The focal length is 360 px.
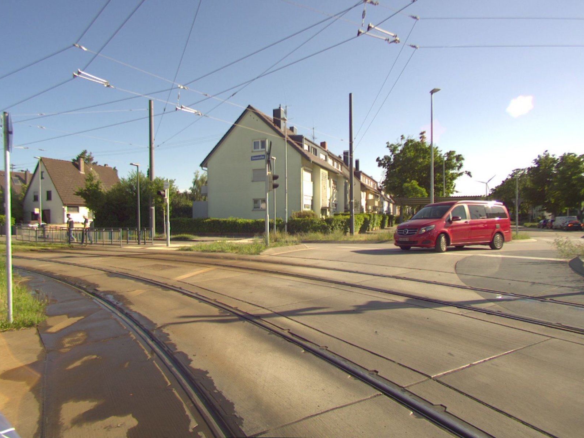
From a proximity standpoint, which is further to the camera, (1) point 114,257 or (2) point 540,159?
(2) point 540,159

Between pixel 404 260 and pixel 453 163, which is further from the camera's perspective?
pixel 453 163

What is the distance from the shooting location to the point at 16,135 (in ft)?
16.1

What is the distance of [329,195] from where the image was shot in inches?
1679

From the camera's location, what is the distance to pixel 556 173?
201 ft

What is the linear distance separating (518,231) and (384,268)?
9061mm

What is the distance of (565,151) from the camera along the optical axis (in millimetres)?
70722

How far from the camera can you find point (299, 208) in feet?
109

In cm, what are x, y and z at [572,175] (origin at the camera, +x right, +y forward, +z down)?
(4476, 6159, -674)

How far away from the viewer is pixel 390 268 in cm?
1003

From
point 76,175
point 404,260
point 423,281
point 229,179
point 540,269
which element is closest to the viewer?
point 423,281

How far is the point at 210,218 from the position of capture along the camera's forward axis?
1220 inches

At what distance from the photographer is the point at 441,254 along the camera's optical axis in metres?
12.4

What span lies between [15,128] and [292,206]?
28.8 metres

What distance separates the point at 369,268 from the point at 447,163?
39.4m

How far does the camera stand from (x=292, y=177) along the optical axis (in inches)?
1310

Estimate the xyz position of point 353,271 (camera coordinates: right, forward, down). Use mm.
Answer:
(1565, 9532, 1305)

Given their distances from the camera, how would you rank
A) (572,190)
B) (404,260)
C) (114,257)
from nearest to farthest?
(404,260) < (114,257) < (572,190)

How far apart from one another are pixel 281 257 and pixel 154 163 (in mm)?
20100

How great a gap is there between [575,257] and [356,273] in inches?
250

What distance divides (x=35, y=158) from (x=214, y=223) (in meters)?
25.7

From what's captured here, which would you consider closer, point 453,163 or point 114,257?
point 114,257

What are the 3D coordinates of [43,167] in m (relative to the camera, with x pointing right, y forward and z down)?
(-34.59, 48.37, -6.99)
